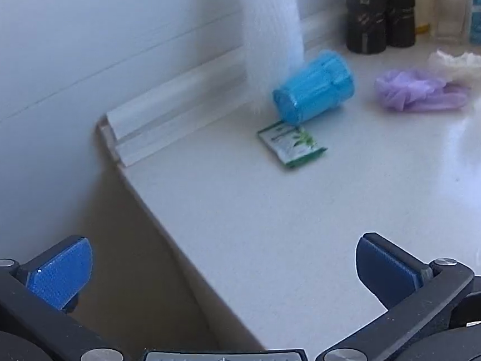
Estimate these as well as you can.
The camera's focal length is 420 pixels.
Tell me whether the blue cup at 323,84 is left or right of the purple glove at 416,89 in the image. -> left
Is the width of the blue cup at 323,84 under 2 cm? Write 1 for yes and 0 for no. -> 0
